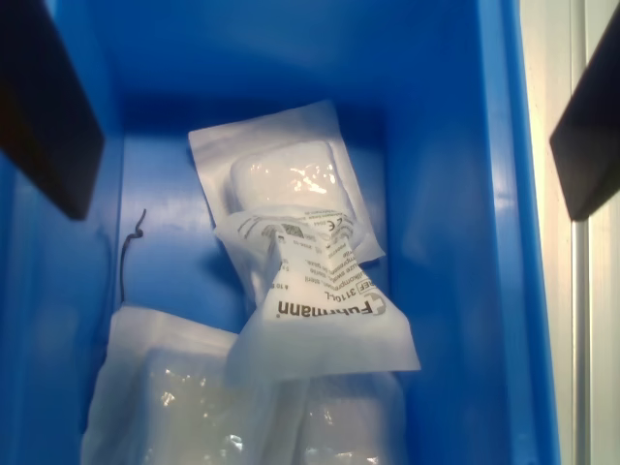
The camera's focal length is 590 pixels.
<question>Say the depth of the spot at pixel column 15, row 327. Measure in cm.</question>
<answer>It's 15.2cm away.</answer>
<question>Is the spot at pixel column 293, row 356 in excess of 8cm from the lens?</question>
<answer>yes</answer>
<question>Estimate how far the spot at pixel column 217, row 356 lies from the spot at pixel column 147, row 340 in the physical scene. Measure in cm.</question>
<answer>About 2.8cm.</answer>
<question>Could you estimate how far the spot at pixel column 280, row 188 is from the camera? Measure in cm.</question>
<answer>Close to 25.8cm.</answer>
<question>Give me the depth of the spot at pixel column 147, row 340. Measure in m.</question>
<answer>I'd estimate 0.228m.</answer>
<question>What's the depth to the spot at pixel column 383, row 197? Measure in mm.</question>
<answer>It's roughly 296mm from the lens.</answer>
